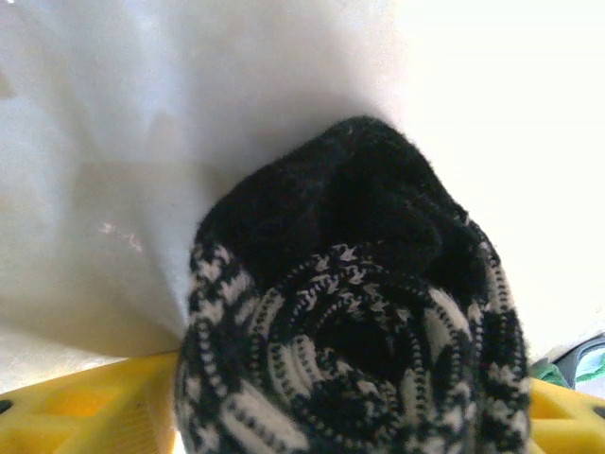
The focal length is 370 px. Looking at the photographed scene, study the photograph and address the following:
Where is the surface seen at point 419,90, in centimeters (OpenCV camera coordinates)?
(2.3, -2.6, 6.9)

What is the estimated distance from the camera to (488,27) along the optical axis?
6.7cm

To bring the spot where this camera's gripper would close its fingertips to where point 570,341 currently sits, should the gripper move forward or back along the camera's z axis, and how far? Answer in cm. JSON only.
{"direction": "forward", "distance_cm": 20.8}

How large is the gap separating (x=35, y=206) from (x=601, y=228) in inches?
8.08

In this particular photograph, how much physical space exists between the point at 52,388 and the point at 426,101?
8.9 cm

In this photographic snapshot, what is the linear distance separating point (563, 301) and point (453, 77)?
0.200 meters

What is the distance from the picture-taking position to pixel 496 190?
0.104m

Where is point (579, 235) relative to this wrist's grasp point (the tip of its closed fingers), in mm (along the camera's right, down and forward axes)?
(119, -32, 62)

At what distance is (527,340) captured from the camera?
0.232 metres

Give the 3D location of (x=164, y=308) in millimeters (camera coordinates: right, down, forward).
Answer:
(-27, 16, 75)

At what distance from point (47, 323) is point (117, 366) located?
0.059 feet

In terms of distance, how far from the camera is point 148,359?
81 mm

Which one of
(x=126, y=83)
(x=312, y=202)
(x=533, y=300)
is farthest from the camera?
(x=533, y=300)

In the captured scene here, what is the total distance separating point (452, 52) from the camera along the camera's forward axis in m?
0.067

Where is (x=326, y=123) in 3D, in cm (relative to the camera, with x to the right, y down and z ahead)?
(0.5, -1.9, 6.5)

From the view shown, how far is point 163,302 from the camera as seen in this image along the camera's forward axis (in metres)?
0.074

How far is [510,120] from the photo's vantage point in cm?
8.7

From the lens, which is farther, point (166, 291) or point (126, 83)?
point (166, 291)

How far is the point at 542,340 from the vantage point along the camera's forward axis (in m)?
0.251

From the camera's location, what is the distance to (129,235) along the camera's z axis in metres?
0.062

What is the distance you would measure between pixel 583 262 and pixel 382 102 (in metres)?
0.177

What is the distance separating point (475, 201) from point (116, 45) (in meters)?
0.094

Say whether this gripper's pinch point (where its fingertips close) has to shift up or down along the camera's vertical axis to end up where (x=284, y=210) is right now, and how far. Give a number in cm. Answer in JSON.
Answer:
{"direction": "up", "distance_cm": 3.8}

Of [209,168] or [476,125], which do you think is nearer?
[209,168]

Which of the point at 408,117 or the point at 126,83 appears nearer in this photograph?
the point at 126,83

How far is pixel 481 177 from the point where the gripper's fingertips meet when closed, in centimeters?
6.8

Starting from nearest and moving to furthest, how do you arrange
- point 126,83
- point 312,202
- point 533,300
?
point 126,83 < point 312,202 < point 533,300
